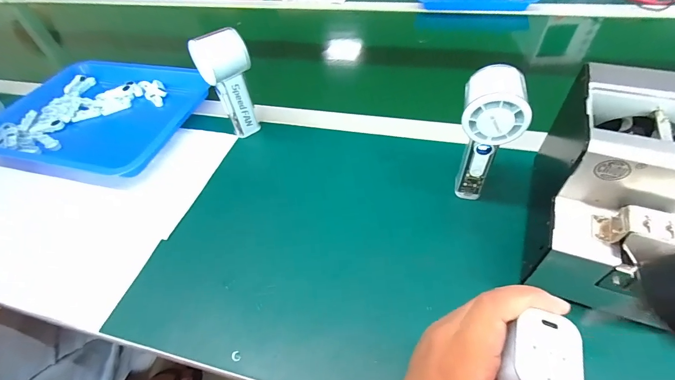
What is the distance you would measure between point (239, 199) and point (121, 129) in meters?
0.316

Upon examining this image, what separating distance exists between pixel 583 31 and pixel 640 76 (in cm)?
70.3

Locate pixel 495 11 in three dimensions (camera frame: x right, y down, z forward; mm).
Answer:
(369, -417, 779)

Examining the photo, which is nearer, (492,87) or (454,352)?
(454,352)

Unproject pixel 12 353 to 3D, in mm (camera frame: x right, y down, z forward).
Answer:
(-459, 231, 471)

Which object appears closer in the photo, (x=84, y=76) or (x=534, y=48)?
(x=84, y=76)

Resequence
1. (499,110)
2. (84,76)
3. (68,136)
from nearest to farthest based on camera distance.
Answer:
(499,110), (68,136), (84,76)

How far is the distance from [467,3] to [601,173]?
708 millimetres

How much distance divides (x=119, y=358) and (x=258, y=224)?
360 mm

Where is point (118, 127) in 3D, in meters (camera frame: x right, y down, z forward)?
(-0.393, -0.112, 0.598)

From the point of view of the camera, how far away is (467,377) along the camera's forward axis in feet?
0.553

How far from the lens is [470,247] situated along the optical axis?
0.396 meters

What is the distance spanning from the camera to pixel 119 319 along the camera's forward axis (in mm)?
347

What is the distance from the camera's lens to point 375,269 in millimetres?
399

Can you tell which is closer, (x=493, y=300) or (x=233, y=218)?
(x=493, y=300)

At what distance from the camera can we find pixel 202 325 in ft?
1.162

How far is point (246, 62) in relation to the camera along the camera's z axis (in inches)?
17.49

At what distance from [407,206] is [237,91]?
290mm

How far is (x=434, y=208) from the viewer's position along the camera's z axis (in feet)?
1.390

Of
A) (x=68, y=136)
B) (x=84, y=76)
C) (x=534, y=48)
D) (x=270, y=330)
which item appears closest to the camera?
(x=270, y=330)

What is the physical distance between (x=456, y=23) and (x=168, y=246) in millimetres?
815

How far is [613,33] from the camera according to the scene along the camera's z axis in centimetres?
78.7

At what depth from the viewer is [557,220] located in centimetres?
29.2
